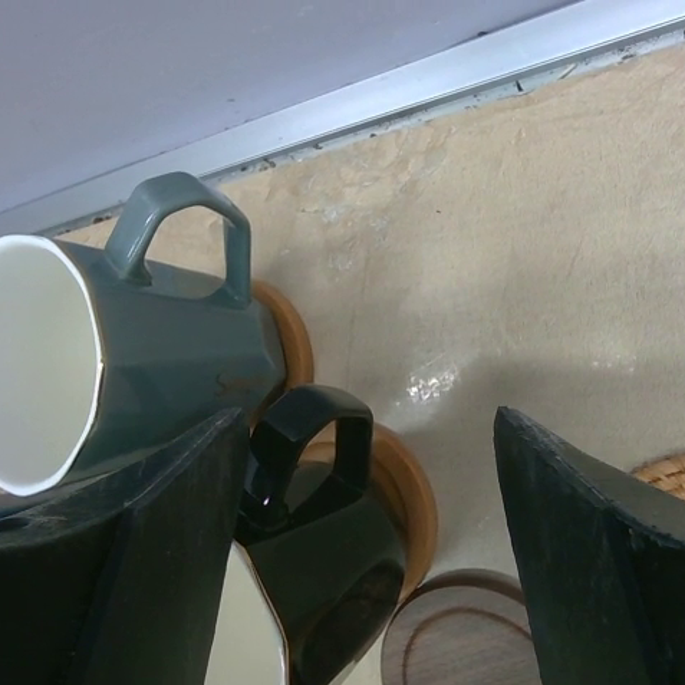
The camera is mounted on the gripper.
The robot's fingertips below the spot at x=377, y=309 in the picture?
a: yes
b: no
a
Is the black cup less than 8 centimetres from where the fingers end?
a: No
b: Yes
b
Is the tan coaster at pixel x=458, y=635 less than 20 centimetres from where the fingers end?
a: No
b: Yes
b
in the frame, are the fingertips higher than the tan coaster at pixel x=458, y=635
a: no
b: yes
b
